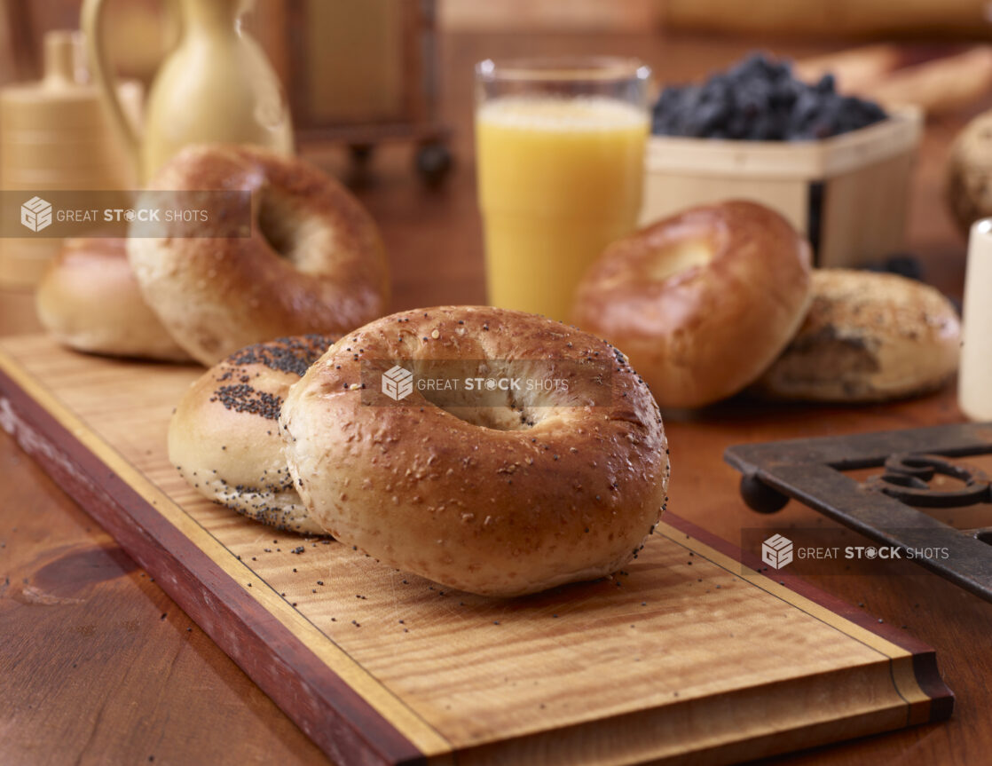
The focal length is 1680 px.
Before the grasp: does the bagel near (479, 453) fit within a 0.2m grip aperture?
yes

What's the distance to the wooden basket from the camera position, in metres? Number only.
0.822

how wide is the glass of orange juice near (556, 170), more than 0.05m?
yes

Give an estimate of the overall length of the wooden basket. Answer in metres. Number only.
0.131

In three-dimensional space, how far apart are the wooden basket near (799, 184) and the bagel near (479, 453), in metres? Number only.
0.346

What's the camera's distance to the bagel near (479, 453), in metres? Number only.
0.537

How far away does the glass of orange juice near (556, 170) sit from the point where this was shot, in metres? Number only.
0.791

